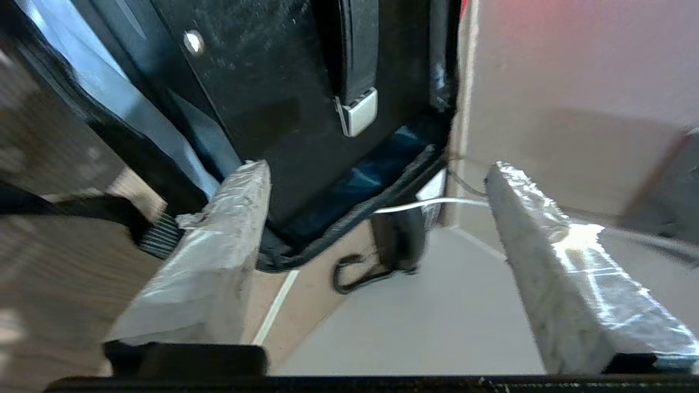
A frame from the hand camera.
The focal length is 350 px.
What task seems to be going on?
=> Reaching toward a black bag
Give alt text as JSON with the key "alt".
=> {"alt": "Two tape-wrapped gripper fingers in front of a black bag with a buckled strap, near a pale wall"}
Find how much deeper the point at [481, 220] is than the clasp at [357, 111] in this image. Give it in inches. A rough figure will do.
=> Depth difference is 19 in.
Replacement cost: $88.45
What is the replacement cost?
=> The replacement cost is $88.45.
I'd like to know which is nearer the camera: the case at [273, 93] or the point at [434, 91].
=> The case at [273, 93], I think.
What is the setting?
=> It looks like an indoor corner beside a pale wall, with a light-coloured surface below.
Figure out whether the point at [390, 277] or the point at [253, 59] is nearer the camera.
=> The point at [253, 59] sits closer.
